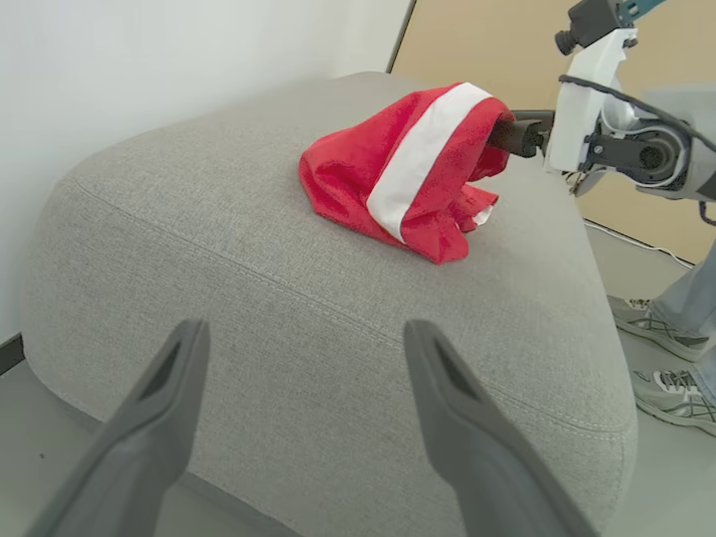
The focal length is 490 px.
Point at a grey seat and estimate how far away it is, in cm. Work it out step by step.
Position in the image: (318, 360)
Edge pixels: (90, 157), (630, 471)
Size in the image = sqrt((630 - 90)^2 + (471 - 157)^2) = 625 px
Physical size ≈ 50.9 cm
Distance from the camera = focal length * physical size / size in the image = 490 * 50.9 / 625 = 39.9 cm
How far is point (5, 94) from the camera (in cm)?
44.5
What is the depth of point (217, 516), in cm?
54.0
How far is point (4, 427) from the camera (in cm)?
54.8
